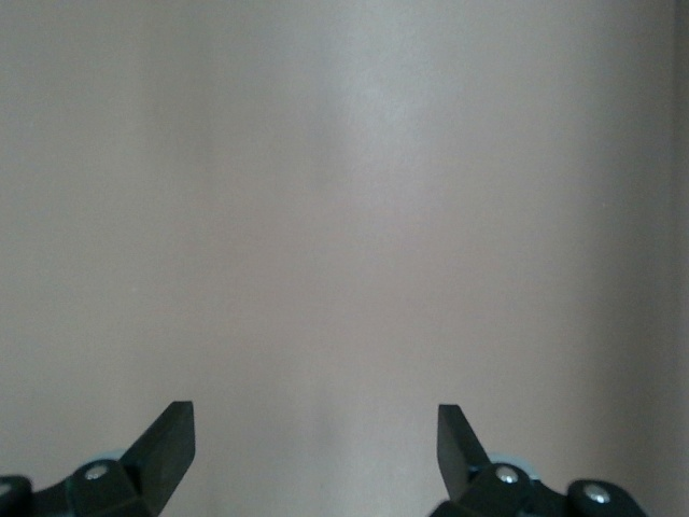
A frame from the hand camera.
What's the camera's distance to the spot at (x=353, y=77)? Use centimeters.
37.7 centimeters.

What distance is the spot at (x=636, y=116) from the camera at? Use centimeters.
39.0 centimeters.

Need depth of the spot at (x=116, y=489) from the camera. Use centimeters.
10.0 centimeters.

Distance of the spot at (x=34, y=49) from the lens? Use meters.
0.363 meters.

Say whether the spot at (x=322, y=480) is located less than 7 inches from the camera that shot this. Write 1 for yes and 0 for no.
0

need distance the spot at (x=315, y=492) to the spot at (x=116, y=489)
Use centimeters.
32.2 centimeters.

